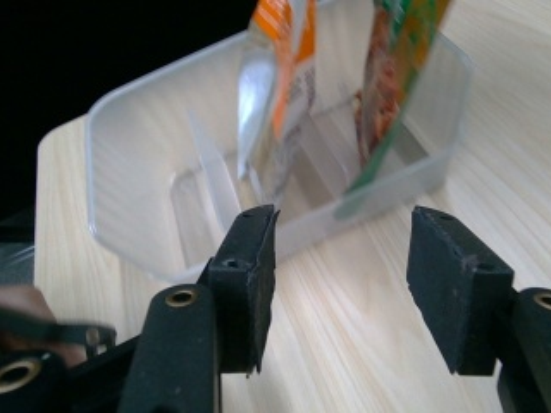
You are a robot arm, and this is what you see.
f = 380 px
Q1. Measure how much further back the bin at 138,172 is relative to the green bag at 393,78. Report lengths in inches. Answer in JSON.
A1. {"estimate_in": 4.2}

Q2. depth of the surface at 408,143
Report lengths in inches. Answer in JSON.
A2. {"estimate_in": 11.7}

Q3. For the surface at 284,214 and the surface at 104,207, whose distance to the camera is larger? Answer in JSON.
A3. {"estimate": "surface at 284,214"}

Q4. How far back from the surface at 83,339 is the surface at 221,184 along the optical axis? Report lengths in inches. Answer in JSON.
A4. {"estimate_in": 6.9}

Q5. Camera-to-surface at 243,343 range? Report lengths in inches. Answer in JSON.
A5. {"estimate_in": 3.0}

Q6. Find the depth of the surface at 166,265. Report lengths in inches. Answer in JSON.
A6. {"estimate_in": 11.0}

